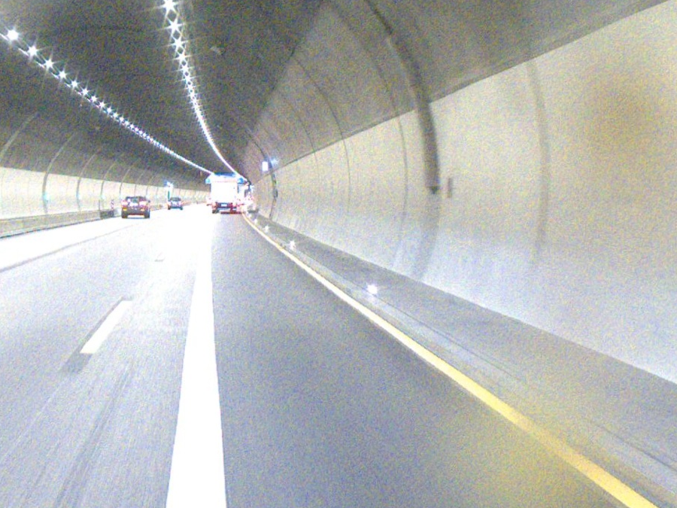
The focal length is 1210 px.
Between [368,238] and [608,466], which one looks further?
[368,238]

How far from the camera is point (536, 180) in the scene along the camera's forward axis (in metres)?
15.2

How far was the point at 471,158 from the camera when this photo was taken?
61.4ft

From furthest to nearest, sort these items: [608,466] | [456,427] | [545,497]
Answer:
[456,427]
[608,466]
[545,497]

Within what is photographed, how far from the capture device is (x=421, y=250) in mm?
22002

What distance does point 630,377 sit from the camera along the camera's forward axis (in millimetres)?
10093

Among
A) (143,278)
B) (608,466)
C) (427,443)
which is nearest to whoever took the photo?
(608,466)

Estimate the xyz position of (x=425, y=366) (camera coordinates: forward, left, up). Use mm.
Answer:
(11518, -800, -992)

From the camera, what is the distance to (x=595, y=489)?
22.2 feet

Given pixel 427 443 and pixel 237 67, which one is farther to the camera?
pixel 237 67

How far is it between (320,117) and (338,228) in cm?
380

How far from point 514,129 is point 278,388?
727 centimetres

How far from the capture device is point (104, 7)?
145 ft

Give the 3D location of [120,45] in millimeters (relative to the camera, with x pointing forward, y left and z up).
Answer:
(55619, 10122, 9233)

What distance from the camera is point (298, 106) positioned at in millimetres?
42245

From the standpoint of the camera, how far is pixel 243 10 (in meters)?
34.0

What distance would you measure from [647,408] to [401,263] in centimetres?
1503

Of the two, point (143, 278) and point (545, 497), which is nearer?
point (545, 497)

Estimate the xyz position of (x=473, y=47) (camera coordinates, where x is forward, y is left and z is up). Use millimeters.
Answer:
(16970, -1861, 2728)

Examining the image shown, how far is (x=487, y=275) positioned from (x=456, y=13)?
3471mm

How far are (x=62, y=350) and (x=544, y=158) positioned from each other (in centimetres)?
625

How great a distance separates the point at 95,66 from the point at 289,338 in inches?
2038

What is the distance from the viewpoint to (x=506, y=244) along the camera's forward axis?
1631 centimetres
